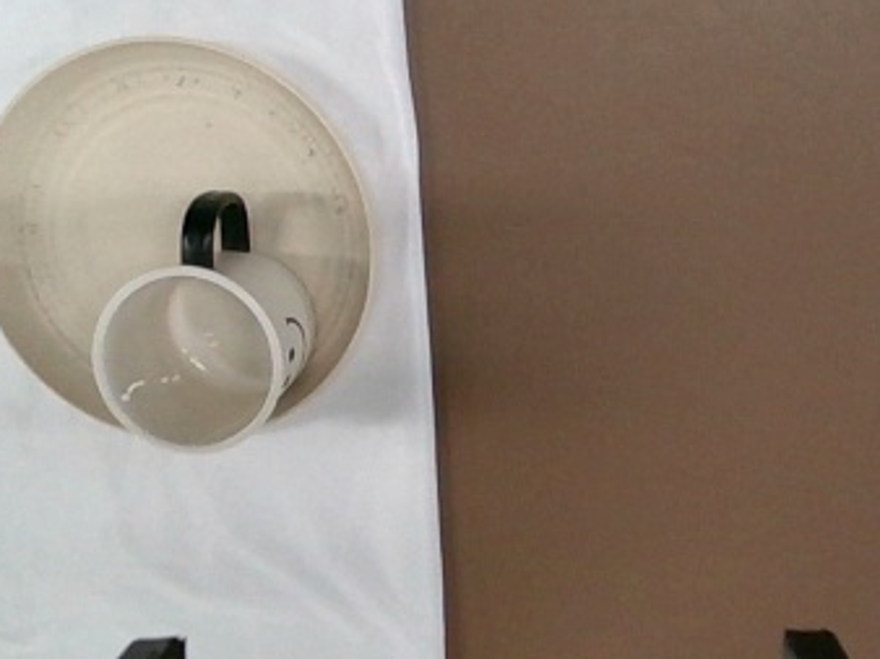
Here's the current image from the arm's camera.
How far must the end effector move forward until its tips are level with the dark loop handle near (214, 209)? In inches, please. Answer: 14.2 in
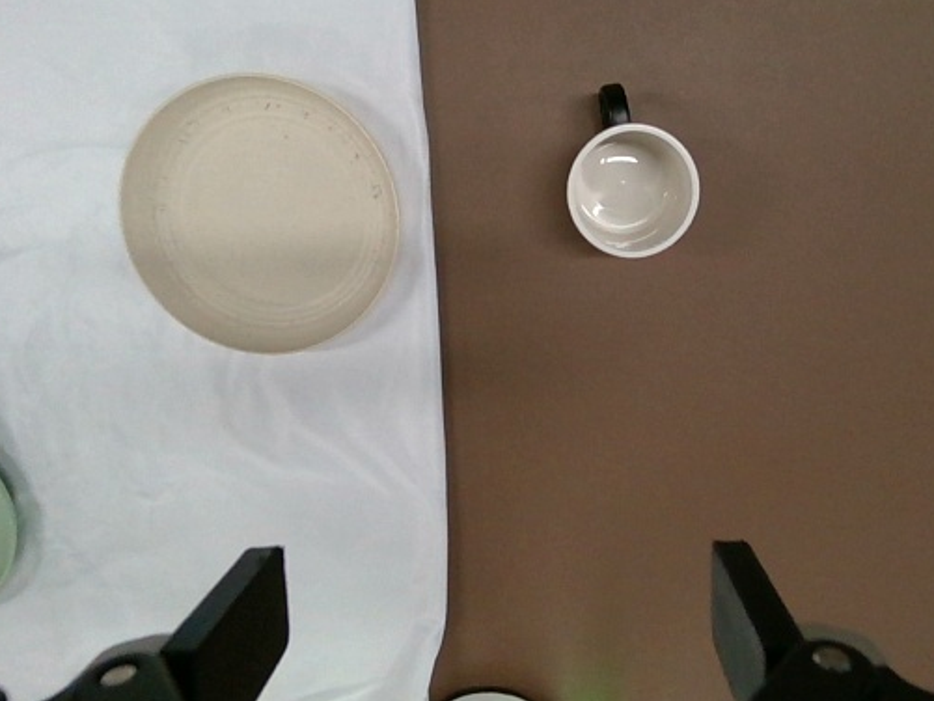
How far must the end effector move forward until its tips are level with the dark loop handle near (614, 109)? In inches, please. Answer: 15.8 in
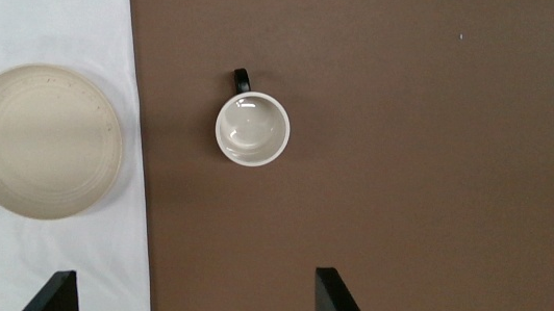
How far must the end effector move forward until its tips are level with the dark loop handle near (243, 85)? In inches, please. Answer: 15.1 in
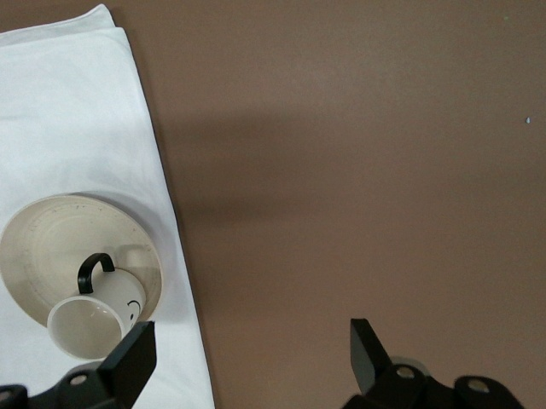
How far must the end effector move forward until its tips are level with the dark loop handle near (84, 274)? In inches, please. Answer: 9.3 in
